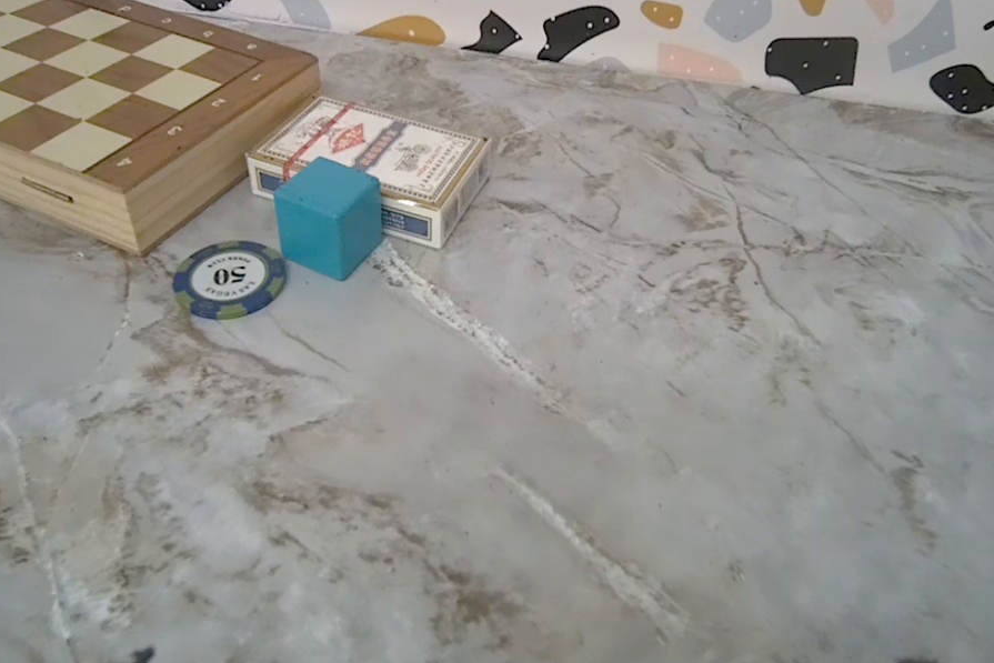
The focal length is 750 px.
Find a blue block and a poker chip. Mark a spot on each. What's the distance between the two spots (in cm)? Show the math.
Blue block: at (330, 216), depth: about 27.3 cm
Poker chip: at (233, 275), depth: about 28.3 cm
Difference in the image plane: about 4.4 cm
Depth difference = 28.3 - 27.3 = 1.0 cm
Total distance = sqrt(difference in the image plane^2 + depth difference^2) = sqrt(4.4^2 + 1.0^2) = 4.5 cm
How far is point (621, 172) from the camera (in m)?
0.368
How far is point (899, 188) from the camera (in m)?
0.380
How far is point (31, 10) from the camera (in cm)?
36.7
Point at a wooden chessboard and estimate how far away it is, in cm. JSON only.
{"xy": [63, 96], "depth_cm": 31.2}
